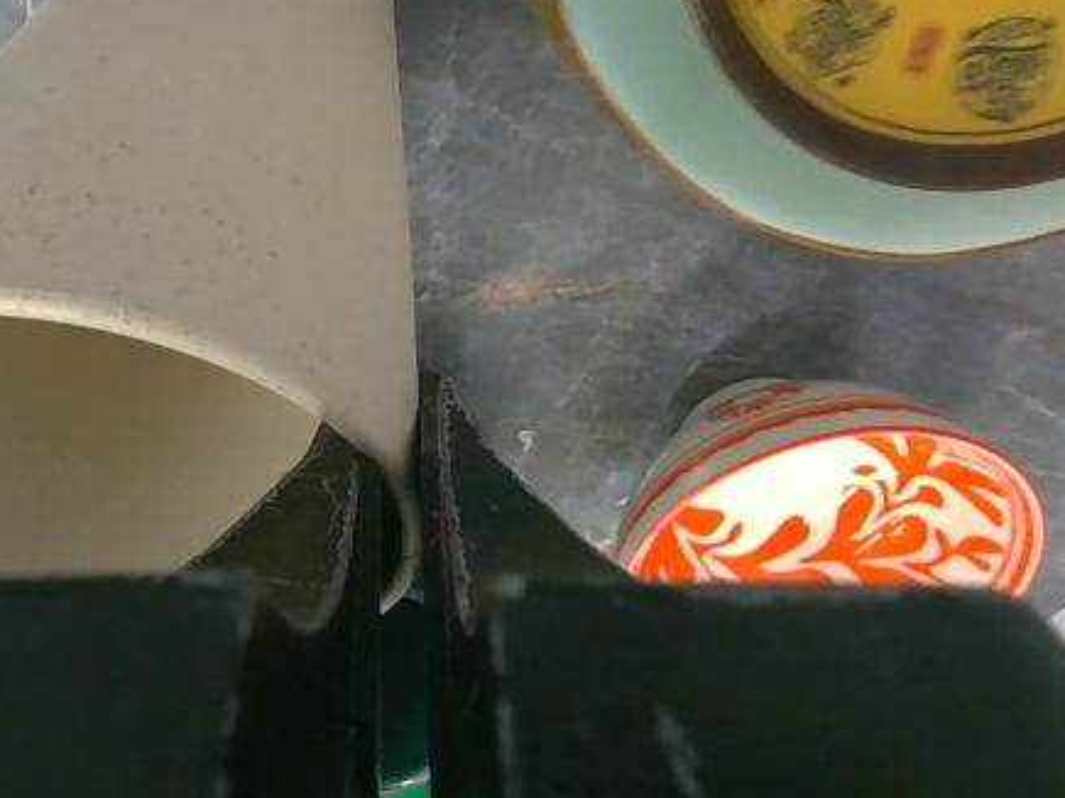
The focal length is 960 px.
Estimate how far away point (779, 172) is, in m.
0.213
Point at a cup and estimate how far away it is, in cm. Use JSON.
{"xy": [792, 481], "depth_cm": 29.5}
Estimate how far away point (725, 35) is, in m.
0.198
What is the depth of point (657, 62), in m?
0.199
